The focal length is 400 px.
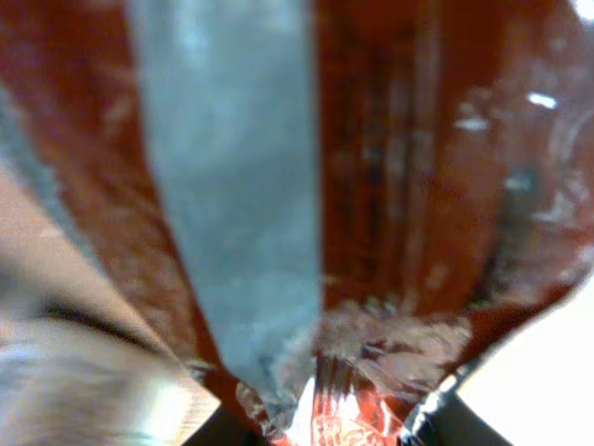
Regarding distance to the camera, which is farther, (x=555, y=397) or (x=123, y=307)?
(x=123, y=307)

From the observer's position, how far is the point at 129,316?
0.423 ft

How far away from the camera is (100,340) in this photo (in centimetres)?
13.4

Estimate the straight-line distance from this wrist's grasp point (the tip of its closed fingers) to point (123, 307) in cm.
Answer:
6.8

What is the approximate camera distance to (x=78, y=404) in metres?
0.12

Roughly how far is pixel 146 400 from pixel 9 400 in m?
0.04

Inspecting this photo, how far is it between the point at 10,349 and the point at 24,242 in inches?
1.79

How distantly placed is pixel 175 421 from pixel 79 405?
0.126 ft

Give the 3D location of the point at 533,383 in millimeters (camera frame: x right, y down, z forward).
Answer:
(65, 44, 104)

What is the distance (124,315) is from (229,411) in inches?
3.16

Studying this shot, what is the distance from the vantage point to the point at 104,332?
0.14 metres

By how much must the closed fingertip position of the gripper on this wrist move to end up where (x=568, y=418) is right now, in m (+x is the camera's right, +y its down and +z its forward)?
(0.068, 0.020, 0.011)

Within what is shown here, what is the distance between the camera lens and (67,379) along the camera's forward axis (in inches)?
4.92

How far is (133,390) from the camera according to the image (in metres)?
0.13

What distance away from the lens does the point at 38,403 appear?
0.12m

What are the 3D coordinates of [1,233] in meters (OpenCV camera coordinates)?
(-0.075, 0.003, 0.108)

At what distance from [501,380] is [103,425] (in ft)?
0.39

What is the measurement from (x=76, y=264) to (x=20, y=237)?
0.01 metres

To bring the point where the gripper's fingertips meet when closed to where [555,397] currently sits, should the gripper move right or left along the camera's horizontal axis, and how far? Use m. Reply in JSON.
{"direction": "right", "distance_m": 0.063}

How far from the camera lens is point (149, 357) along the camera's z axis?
0.463 ft

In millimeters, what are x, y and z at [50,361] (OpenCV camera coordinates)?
(-74, 42, 127)

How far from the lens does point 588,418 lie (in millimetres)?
103
